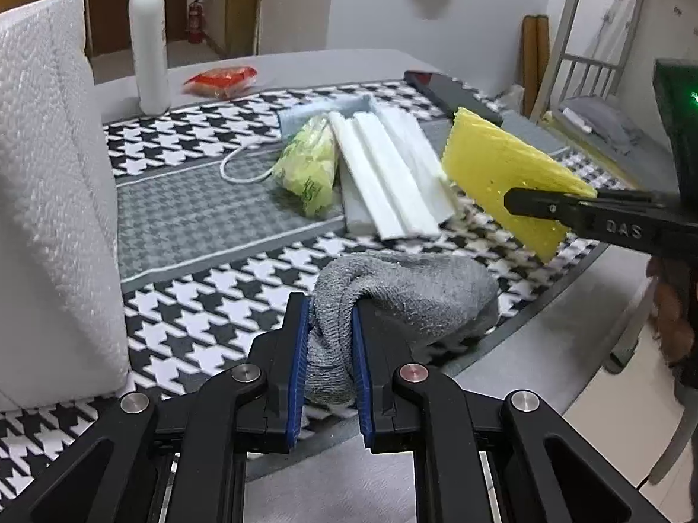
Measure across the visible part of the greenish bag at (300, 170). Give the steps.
Real size ≈ 5.1 cm
Edge pixels: (274, 179), (338, 159)
Size in the image = sqrt((338 - 274)^2 + (179 - 159)^2) = 67 px
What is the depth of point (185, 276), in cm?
20.9
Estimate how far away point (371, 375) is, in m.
0.079
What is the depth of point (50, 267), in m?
0.091
